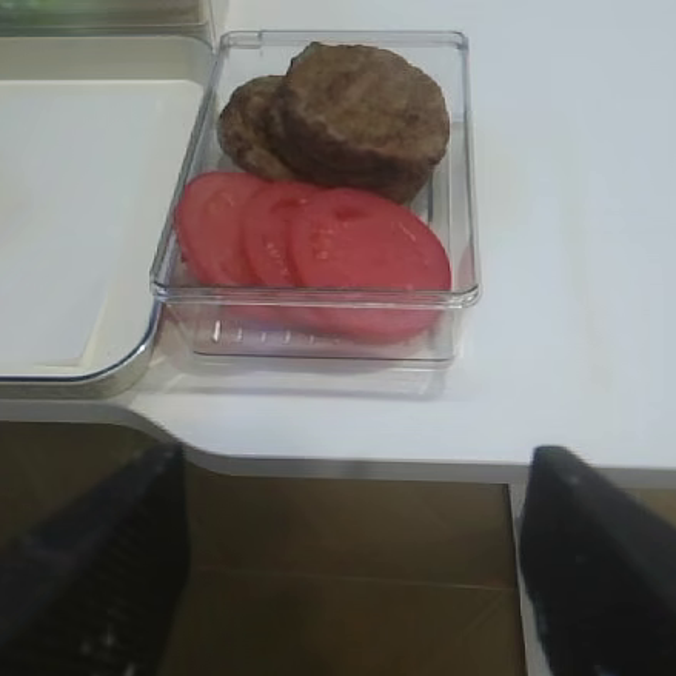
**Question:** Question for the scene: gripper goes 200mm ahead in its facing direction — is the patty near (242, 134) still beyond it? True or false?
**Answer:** True

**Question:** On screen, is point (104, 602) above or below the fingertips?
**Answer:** Below

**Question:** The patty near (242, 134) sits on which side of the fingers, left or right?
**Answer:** Left

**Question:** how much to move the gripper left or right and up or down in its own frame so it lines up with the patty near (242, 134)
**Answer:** Left by 55mm / up by 28mm

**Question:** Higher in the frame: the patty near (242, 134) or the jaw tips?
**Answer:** The patty near (242, 134)

